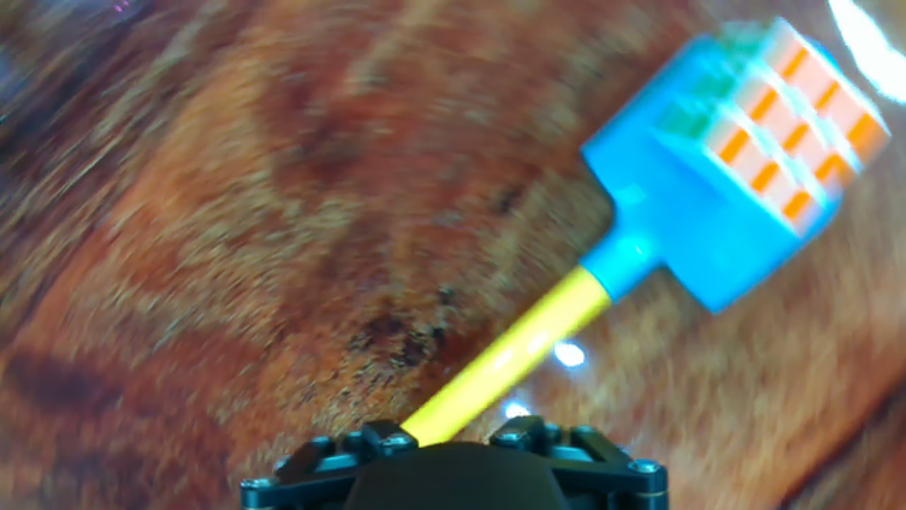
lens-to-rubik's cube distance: 25 cm
